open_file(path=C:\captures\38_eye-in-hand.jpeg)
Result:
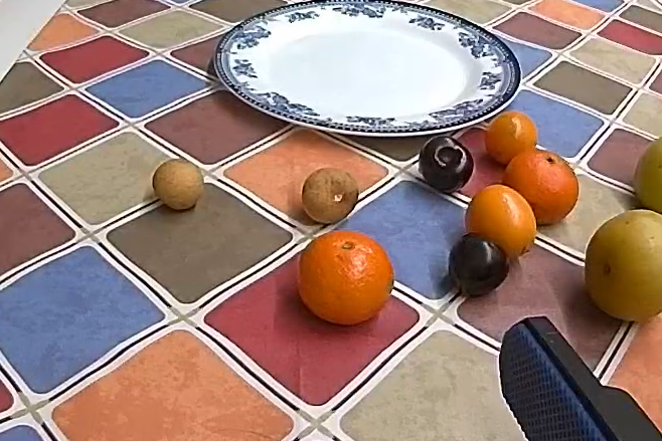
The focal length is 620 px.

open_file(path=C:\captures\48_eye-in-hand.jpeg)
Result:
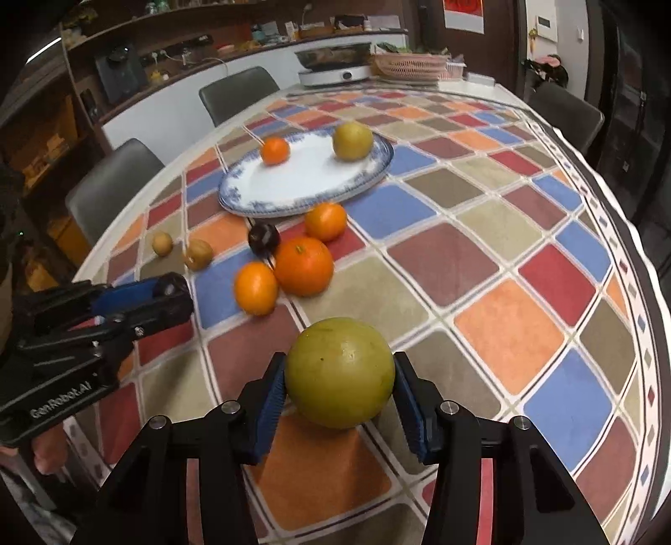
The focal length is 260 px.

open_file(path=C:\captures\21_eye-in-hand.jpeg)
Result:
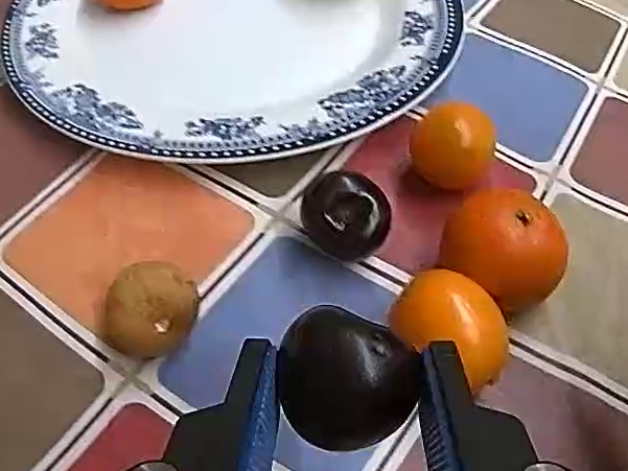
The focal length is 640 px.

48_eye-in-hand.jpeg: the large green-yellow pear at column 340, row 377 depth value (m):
0.083
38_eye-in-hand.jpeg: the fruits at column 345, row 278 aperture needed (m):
0.040
